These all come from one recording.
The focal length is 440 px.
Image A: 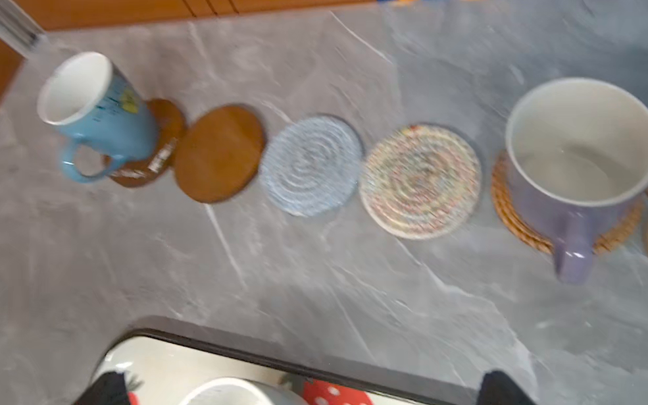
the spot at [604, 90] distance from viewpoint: 30 cm
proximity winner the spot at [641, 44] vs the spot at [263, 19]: the spot at [641, 44]
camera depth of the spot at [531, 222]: 33 cm
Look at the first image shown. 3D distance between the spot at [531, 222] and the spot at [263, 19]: 40 cm
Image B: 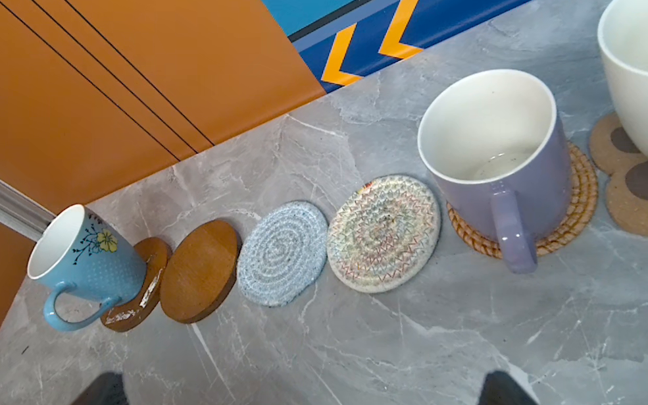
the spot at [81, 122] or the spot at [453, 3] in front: the spot at [453, 3]
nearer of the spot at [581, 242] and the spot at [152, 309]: the spot at [581, 242]
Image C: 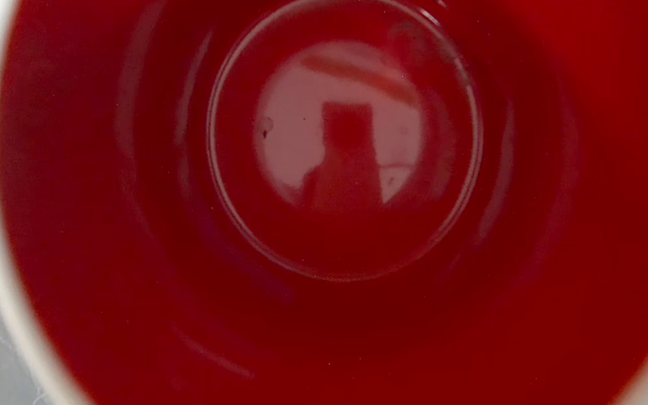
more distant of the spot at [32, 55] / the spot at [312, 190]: the spot at [312, 190]
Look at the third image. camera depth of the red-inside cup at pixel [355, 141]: 13 cm
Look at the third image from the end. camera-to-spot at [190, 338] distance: 42 cm
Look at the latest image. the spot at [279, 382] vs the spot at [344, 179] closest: the spot at [279, 382]
